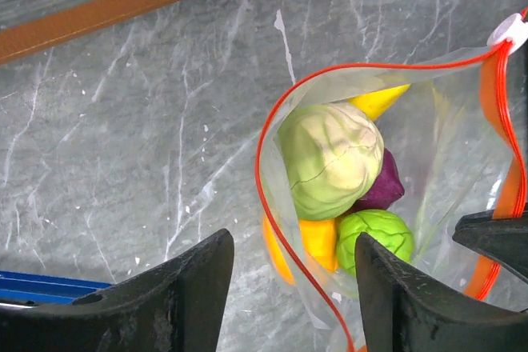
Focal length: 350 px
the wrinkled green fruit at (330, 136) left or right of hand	right
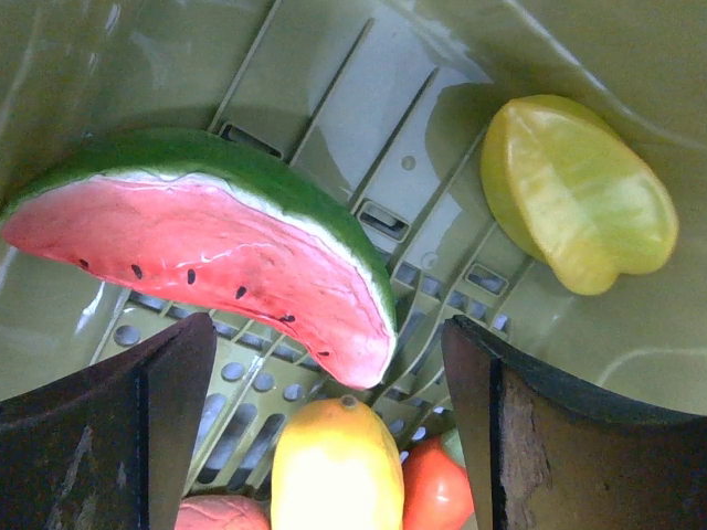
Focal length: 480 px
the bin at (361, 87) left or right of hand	right
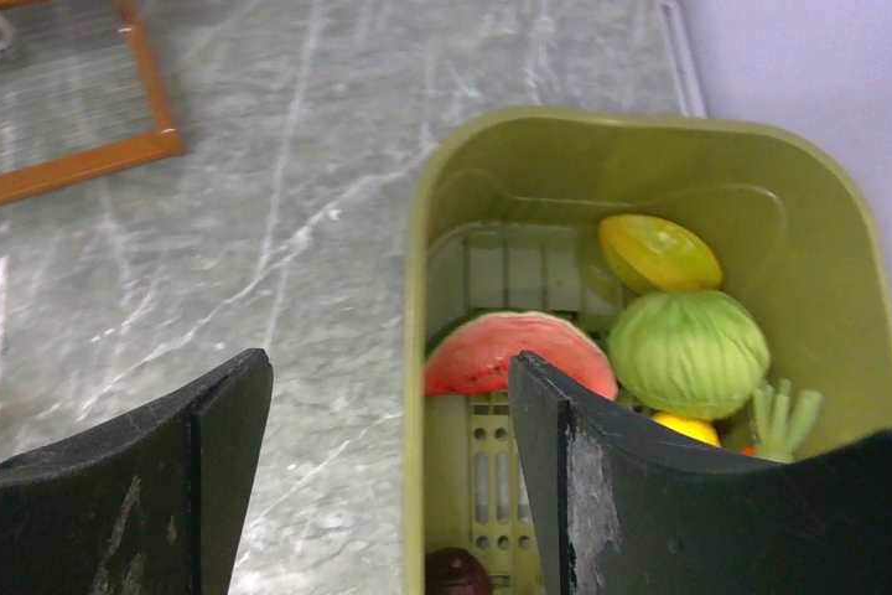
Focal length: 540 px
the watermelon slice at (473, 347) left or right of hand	right
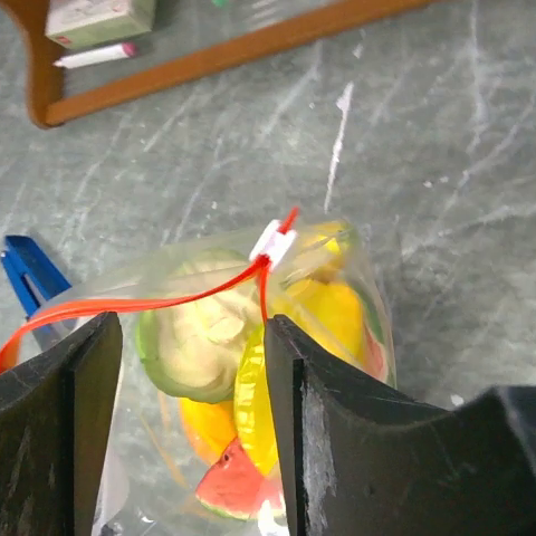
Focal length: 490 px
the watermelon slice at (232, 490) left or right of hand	right
